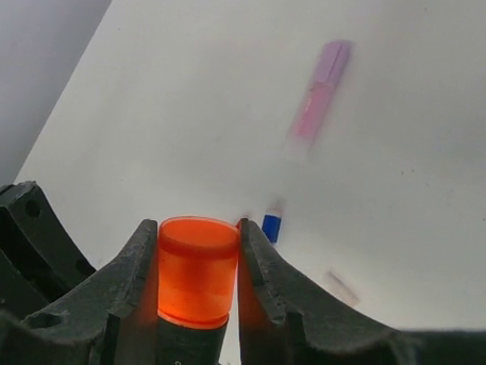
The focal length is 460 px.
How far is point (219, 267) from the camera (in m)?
0.137
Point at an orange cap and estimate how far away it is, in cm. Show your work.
Pixel: (197, 239)
Opposite edges: (197, 217), (197, 328)
Size in the image = 328 - 217 = 111 px
True size ≈ 3.6 cm
Distance = focal length * true size / size in the image = 460 * 3.6 / 111 = 14.9 cm
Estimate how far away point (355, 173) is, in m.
0.392
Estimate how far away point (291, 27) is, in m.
0.481
